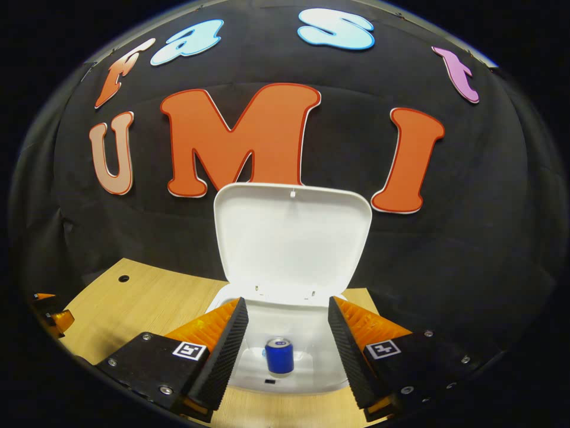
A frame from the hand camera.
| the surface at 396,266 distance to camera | 46.6 centimeters |
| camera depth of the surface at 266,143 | 30.6 centimeters |
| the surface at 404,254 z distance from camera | 44.3 centimeters |
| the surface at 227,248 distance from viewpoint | 21.6 centimeters |
